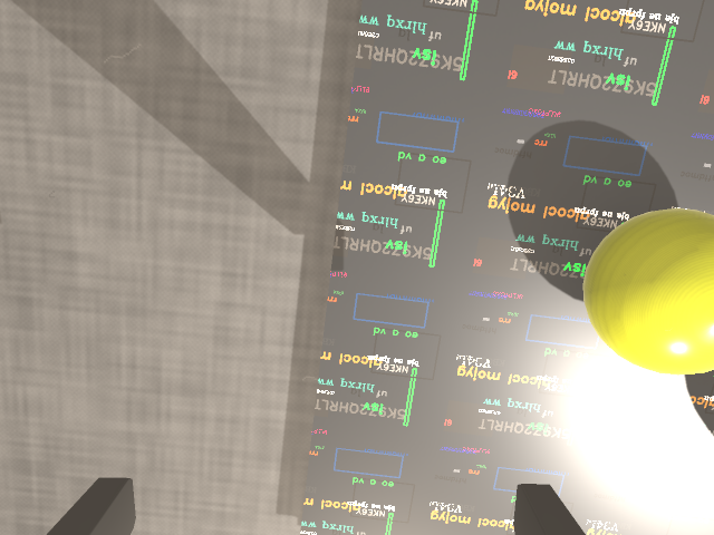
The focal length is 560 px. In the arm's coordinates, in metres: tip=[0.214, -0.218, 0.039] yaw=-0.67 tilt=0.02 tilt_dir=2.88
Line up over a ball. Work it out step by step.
Ball: at (656, 291)
Where the gripper would land: (338, 375)
Gap right in the picture ≈ 0.075 m
Gap up in the picture ≈ 0.041 m
Picture right, in the arm's axes = (cos(yaw), sin(yaw)) = (cos(-0.67), sin(-0.67)) = (0.784, -0.621)
Picture up, in the arm's axes = (-sin(yaw), cos(yaw)) = (0.621, 0.784)
Move = gap right * picture right + gap up * picture up = 0.075 * (0.784, -0.621) + 0.041 * (0.621, 0.784) = (0.084, -0.014) m
New position = tip + move = (0.214, -0.218) + (0.084, -0.014) = (0.298, -0.232) m
Distance to move = sqrt(0.084^2 + (-0.014)^2) = 0.085 m
Lined up already (within 0.02 m)? 0.085 >= 0.02, so no
